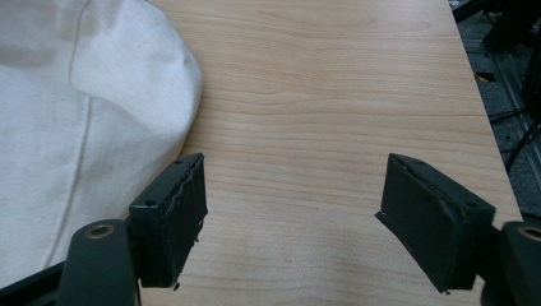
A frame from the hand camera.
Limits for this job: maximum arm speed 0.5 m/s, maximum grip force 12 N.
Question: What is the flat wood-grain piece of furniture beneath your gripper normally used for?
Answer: Putting or working on things

Question: How far is the spot at (83,120) from where the picture was taken? Tell me briefly.
Answer: 116 millimeters, roughly.

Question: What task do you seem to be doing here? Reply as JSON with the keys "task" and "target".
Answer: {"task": "handling or picking up fabric on a table", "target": "off-white cloth item"}

Question: Estimate the camera's range to the surface at (58,188). Tell me briefly.
Answer: Depth: 105 millimeters.

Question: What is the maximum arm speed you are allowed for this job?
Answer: 0.5 m/s

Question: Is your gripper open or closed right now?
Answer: Open, with nothing between the fingers

Question: The surface at (88,72) is how far from the camera? Tell me briefly.
Answer: 178 millimeters.

Question: need distance the spot at (83,120) to the surface at (88,72)
Tell me briefly.
Answer: Close to 82 millimeters.

